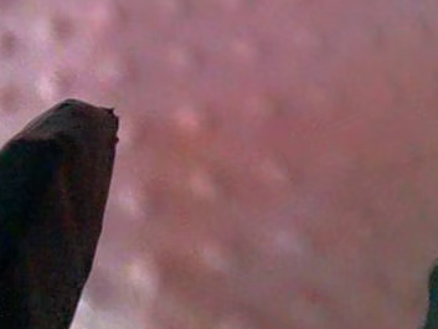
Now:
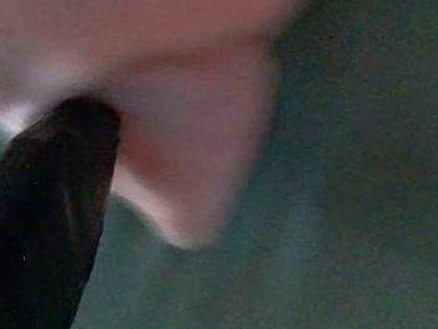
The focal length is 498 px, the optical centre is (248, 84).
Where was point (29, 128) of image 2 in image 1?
on the gripper
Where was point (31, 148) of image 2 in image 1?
on the gripper
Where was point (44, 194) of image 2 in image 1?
on the gripper
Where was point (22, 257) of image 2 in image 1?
on the gripper
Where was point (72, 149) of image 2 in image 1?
on the gripper
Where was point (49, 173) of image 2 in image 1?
on the gripper
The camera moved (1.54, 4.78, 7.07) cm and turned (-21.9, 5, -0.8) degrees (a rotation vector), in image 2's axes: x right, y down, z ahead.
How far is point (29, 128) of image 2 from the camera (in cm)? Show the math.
Match in image 1: it moves with the camera, so can't triangulate
Estimated depth ≈ 7.6 cm
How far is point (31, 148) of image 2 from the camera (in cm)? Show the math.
Match in image 1: it moves with the camera, so can't triangulate
Estimated depth ≈ 7.1 cm
